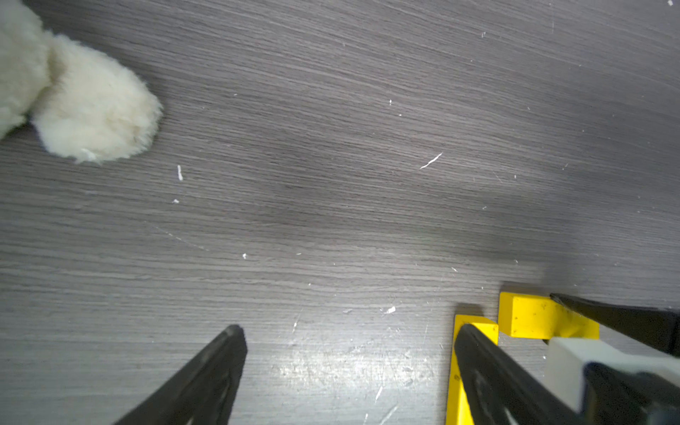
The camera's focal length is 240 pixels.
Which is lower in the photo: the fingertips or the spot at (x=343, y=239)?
the fingertips
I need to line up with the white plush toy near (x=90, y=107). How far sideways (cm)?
14.0 cm left
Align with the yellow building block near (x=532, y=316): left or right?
right
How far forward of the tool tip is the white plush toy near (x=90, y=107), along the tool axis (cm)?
approximately 7.8 cm
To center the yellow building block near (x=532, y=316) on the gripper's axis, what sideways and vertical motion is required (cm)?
14.8 cm right, then 6.9 cm down
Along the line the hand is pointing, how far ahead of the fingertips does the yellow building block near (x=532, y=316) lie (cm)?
approximately 6.7 cm
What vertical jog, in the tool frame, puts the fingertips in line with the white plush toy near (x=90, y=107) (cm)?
7.4 cm up
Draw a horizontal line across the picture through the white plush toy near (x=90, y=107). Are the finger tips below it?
yes
